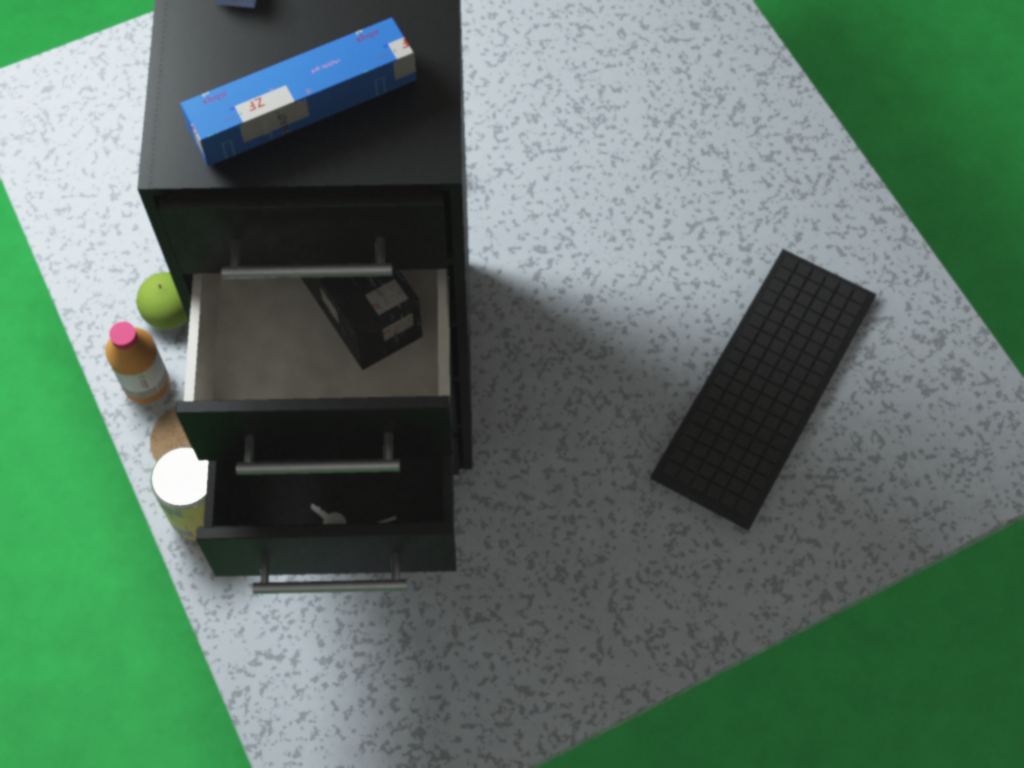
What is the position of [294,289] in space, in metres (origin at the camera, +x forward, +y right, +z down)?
(1.467, -0.211, -0.092)

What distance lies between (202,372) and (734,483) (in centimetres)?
68.6

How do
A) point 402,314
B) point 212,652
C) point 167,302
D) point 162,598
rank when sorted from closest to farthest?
point 402,314, point 212,652, point 167,302, point 162,598

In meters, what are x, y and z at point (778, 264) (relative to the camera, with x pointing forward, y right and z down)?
(1.903, 0.335, -0.150)

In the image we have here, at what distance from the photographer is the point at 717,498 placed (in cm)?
176.4

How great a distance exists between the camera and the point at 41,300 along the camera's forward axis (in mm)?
2582

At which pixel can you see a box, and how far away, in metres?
(299, 91), 1.230 metres

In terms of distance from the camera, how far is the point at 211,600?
1723 mm

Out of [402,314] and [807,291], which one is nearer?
[402,314]

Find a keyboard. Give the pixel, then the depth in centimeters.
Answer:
(763,389), 182.8 centimeters

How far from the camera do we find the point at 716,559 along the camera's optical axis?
1.749 meters

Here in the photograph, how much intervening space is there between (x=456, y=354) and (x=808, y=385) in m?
0.489

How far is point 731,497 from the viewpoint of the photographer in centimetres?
176.4

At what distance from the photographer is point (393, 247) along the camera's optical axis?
130.4cm

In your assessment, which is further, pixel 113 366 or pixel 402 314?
pixel 113 366

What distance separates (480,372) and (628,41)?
21.29 inches

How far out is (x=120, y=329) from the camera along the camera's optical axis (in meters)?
1.724

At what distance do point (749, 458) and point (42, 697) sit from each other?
117.7 cm

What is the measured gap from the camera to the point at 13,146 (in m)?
1.985
